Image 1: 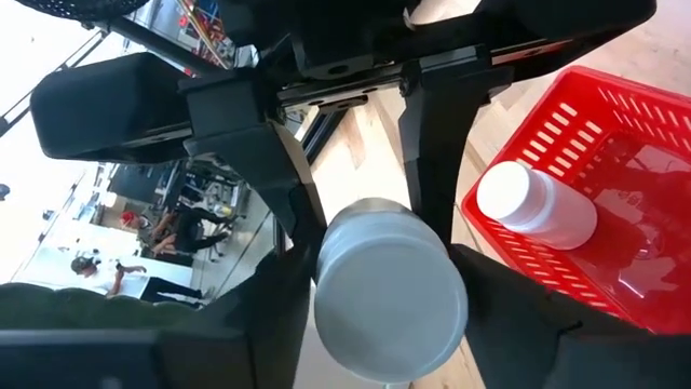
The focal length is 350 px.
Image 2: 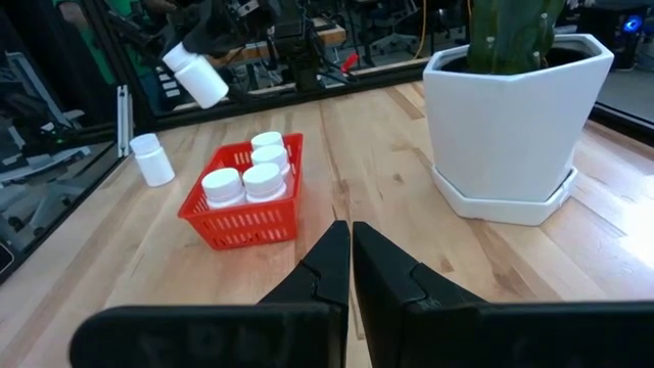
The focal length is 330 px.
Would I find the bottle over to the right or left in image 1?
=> right
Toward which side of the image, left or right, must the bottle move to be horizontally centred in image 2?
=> right
